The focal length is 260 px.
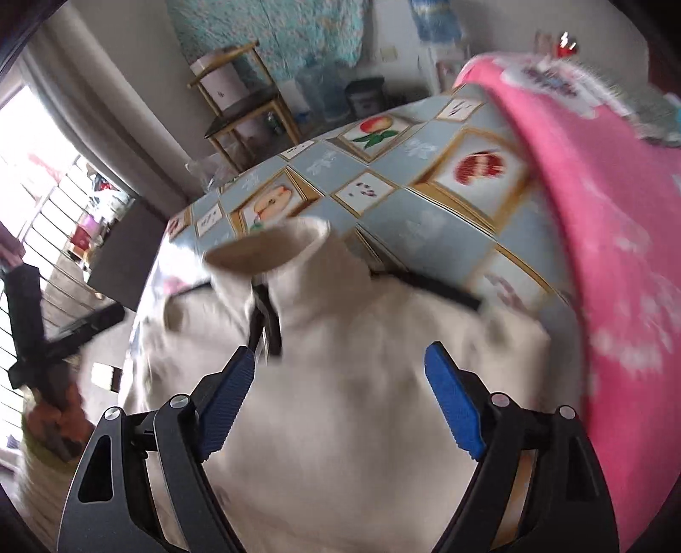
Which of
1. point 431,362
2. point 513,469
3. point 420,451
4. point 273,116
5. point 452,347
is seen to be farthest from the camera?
point 273,116

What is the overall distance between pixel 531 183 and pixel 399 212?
0.516ft

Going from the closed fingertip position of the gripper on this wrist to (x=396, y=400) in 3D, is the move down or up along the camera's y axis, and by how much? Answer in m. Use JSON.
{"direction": "down", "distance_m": 0.050}

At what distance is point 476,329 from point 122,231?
1.554 meters

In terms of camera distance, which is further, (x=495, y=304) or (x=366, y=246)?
(x=366, y=246)

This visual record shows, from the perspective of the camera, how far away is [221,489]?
170 millimetres

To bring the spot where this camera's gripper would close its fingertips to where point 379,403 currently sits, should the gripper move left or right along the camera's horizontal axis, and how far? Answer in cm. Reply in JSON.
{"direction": "right", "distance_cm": 3.0}

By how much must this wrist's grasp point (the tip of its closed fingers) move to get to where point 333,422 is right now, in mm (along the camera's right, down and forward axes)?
(-4, 72, 52)

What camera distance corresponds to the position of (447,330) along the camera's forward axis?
7.39 inches

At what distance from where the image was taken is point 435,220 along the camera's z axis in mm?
254

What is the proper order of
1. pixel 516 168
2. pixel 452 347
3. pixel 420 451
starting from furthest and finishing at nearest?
1. pixel 516 168
2. pixel 452 347
3. pixel 420 451

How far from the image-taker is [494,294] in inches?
7.21

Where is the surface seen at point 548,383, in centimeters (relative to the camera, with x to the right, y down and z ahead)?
(15.3, 7.4, 13.3)

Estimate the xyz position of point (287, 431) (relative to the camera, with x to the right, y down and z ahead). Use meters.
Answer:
(-0.042, 0.128, 0.196)

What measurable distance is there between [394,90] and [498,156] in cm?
157.2

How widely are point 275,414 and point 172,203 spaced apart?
162.9cm

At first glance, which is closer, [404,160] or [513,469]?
[513,469]

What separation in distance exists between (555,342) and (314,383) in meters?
0.195

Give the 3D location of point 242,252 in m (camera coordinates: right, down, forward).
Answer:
(-0.099, -0.030, 0.261)

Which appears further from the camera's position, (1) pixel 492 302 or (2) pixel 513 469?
(1) pixel 492 302

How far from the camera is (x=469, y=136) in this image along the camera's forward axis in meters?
0.270

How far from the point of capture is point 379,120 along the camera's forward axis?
0.391m

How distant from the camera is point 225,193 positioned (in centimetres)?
45.9

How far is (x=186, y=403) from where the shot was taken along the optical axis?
0.066 metres

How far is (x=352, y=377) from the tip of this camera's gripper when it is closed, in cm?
7.3

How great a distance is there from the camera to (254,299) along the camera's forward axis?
24.4 centimetres

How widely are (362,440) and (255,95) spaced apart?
147.2cm
